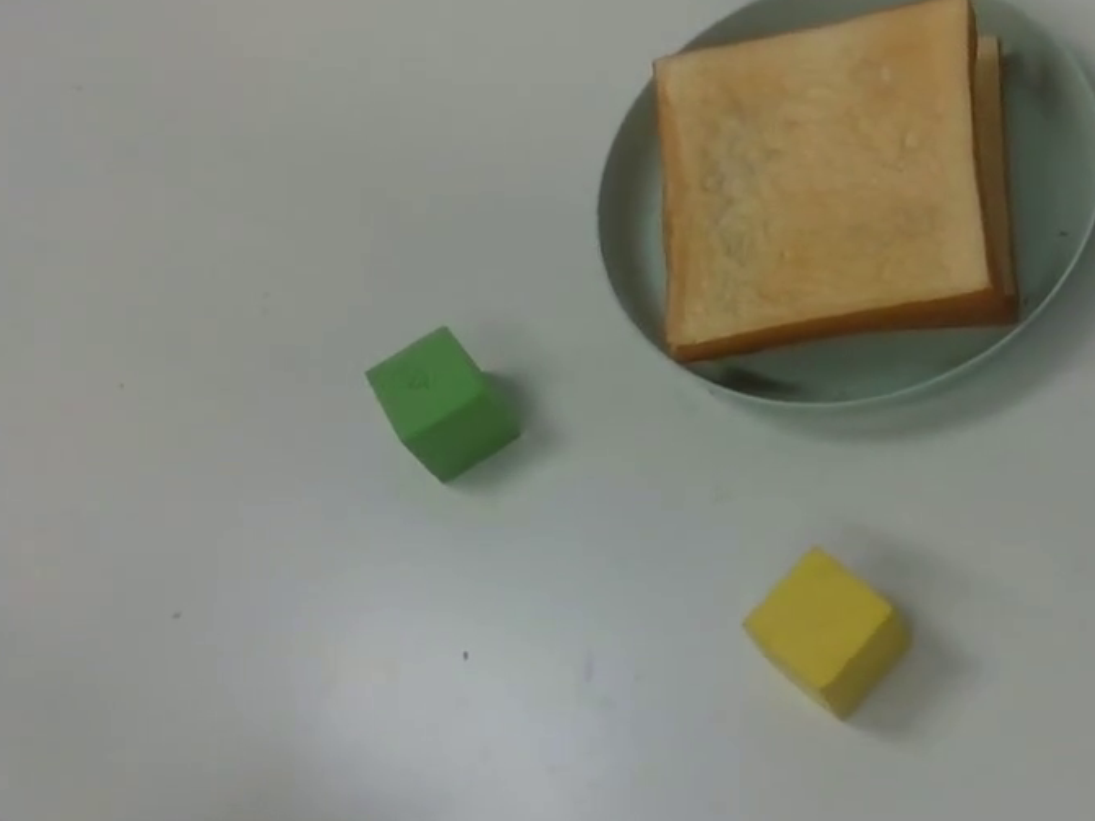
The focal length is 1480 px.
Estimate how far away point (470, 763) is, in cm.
50.4
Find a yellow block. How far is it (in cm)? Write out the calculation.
Pixel: (829, 634)
Edge pixels: (776, 586), (881, 677)
Apparent span = sqrt((881 - 776)**2 + (677 - 586)**2) = 139 px
Physical span ~ 4.5 cm
Distance from the camera = focal length * physical span / apparent span = 1480 * 4.5 / 139 = 47.9 cm
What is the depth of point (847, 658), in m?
0.45
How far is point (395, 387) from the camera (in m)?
0.53
